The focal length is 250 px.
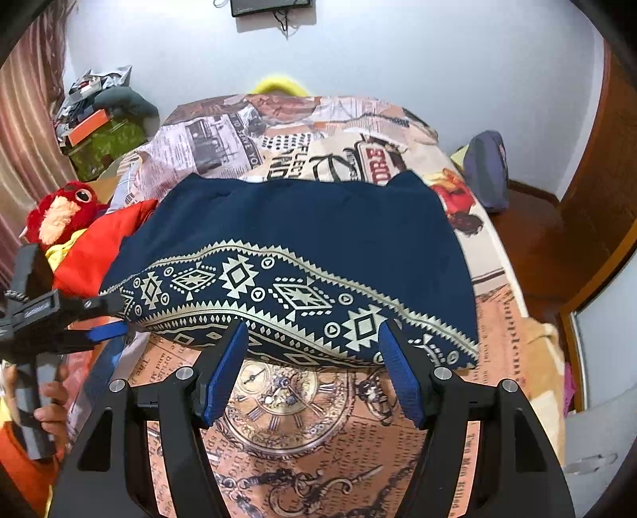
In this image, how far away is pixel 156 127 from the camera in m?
1.27

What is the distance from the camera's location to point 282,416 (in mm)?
170

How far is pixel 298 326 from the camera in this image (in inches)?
6.99

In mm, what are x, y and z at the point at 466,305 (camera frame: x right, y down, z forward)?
(142, 38, 191)

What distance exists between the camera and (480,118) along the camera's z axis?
3.143ft

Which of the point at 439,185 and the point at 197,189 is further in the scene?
the point at 439,185

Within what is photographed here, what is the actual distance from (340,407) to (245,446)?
8.6cm

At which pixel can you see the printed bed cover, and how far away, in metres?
(319, 418), 0.171 metres

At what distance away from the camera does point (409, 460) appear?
0.462 feet

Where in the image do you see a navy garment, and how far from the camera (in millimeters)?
(303, 223), 240 millimeters

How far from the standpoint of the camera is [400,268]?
0.21m

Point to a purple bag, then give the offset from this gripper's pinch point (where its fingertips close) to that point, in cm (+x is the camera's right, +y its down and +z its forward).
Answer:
(488, 175), offset (92.3, -49.5, 84.6)

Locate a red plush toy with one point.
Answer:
(64, 211)

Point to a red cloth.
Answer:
(96, 247)

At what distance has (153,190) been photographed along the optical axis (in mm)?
450

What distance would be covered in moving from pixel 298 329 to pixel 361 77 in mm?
1303

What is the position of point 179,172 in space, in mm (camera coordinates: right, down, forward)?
(-278, -192, 438)

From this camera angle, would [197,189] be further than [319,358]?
Yes

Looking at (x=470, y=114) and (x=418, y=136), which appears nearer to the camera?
(x=418, y=136)

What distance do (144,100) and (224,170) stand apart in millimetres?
1339

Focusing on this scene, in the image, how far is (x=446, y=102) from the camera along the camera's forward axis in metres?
0.96

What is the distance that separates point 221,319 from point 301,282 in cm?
7.1

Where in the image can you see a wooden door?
[597,179]
